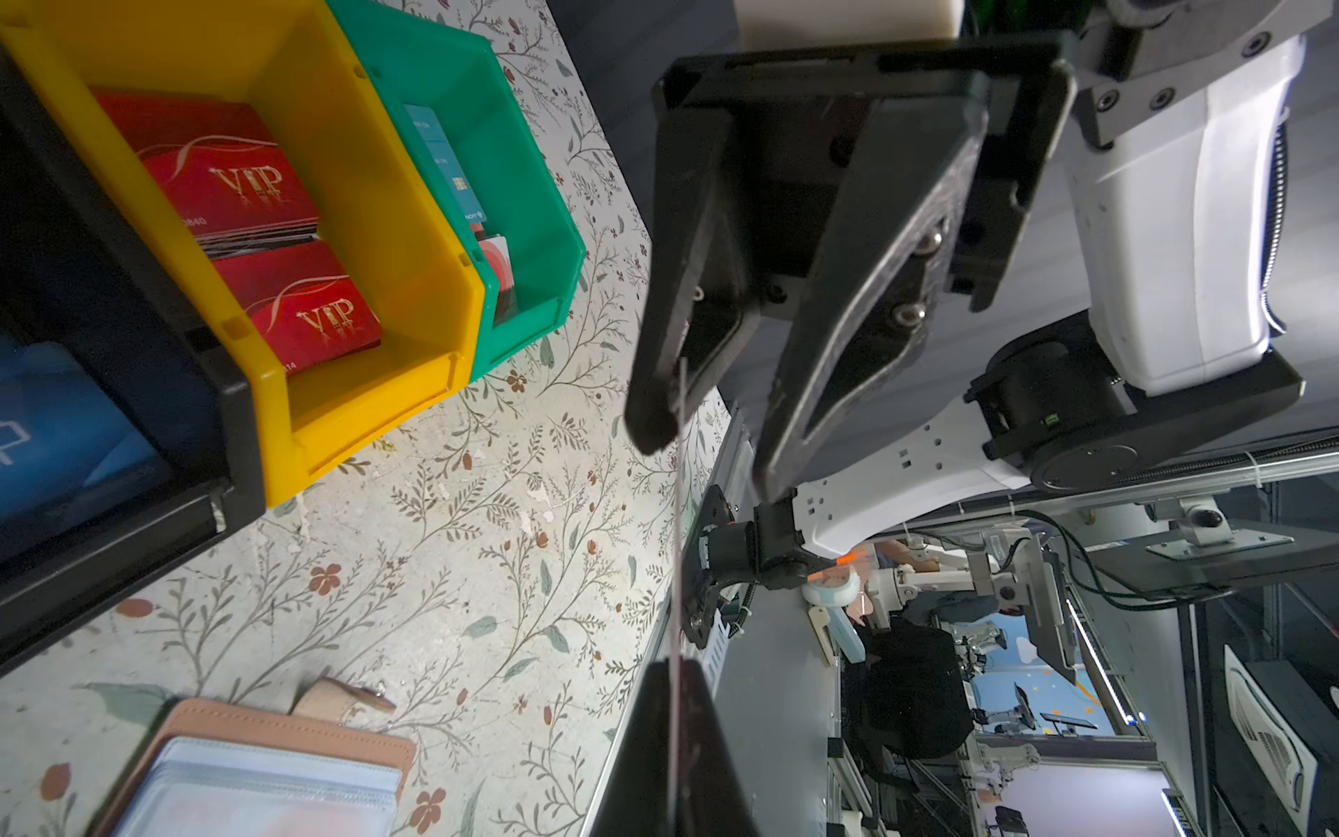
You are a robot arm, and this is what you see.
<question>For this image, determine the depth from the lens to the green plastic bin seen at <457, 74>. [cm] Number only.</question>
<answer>30.9</answer>
